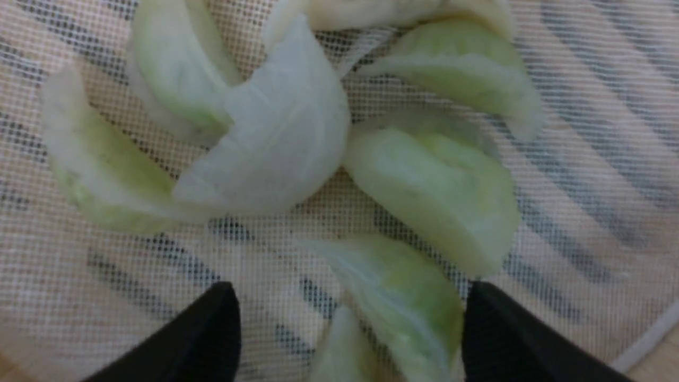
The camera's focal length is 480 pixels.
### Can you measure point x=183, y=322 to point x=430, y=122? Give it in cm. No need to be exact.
7

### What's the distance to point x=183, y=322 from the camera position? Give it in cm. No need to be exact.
9

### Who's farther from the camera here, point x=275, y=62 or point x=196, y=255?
point x=196, y=255

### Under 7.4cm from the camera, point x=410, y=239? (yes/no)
No

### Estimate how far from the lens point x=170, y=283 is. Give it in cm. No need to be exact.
12

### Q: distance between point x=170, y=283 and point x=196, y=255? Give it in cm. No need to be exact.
1

